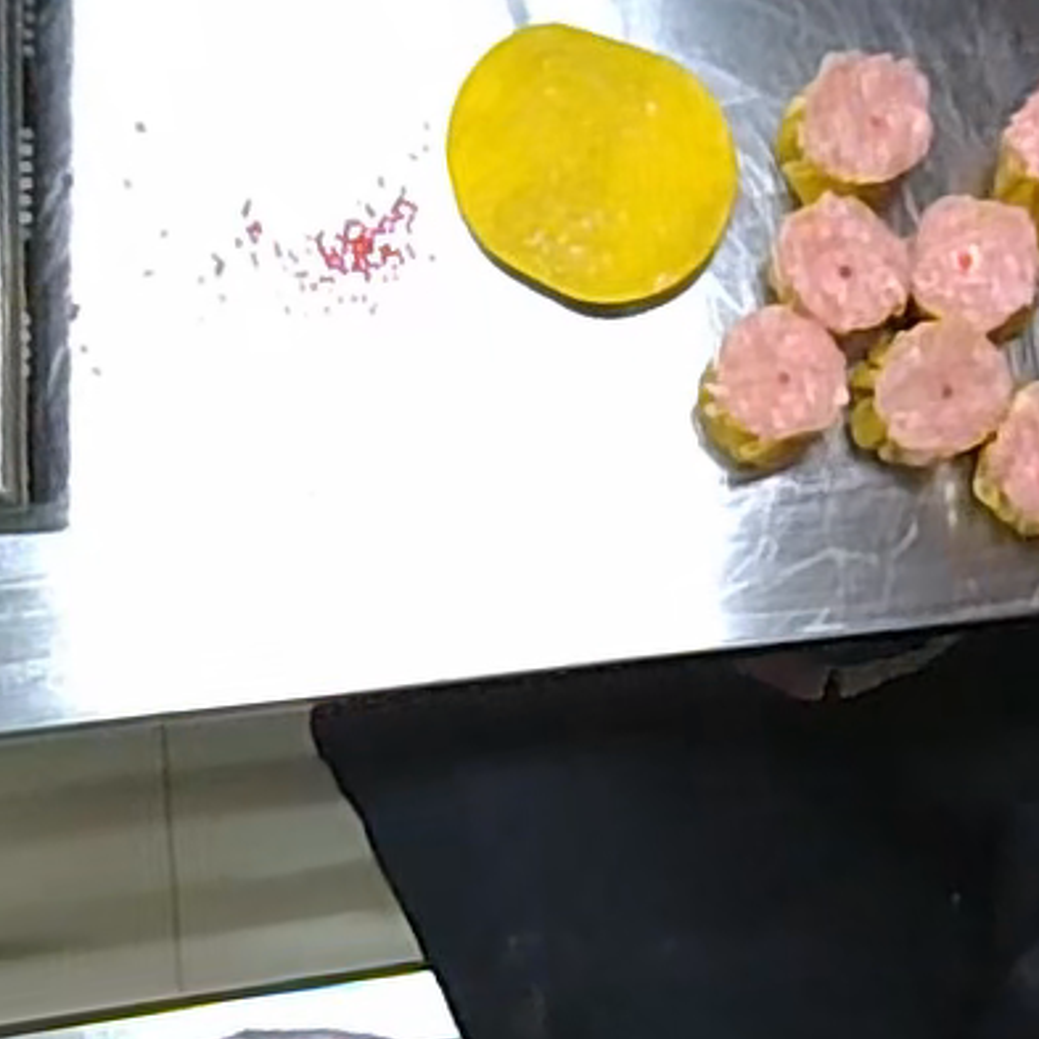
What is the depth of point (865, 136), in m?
0.405
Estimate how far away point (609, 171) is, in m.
0.419
